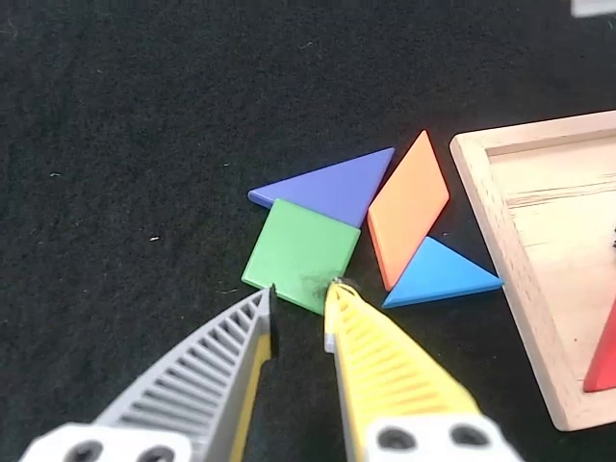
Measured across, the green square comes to 3.3 cm.
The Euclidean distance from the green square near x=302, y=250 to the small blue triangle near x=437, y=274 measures 5.1 cm.
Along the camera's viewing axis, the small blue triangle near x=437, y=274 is 16.3 cm out.
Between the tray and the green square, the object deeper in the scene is the tray.
